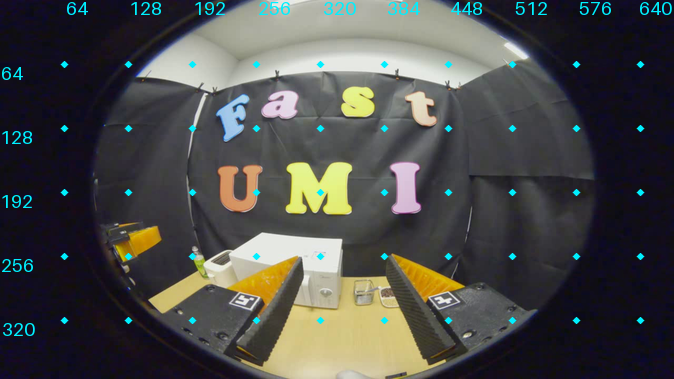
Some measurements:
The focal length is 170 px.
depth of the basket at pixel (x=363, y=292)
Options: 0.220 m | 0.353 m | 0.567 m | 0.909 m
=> 0.567 m
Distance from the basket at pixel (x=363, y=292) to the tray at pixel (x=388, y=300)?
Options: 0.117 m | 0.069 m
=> 0.117 m
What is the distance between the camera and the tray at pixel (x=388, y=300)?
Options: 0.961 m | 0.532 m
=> 0.532 m
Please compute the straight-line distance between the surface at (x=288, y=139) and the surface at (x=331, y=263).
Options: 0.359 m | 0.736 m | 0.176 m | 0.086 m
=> 0.736 m
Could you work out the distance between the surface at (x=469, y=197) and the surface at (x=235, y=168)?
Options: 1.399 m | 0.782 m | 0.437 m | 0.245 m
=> 1.399 m
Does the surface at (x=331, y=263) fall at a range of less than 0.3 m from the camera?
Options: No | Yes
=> No
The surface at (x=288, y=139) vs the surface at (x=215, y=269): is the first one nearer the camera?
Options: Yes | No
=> No
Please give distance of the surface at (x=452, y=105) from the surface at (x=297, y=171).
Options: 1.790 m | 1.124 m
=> 1.124 m
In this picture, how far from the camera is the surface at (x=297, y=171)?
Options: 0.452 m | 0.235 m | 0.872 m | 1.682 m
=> 0.872 m
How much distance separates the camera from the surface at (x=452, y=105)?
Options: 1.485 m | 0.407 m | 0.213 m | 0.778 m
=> 0.778 m
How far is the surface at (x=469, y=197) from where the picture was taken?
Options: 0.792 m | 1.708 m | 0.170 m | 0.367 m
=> 0.792 m
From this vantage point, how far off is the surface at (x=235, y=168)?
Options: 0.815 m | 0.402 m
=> 0.815 m
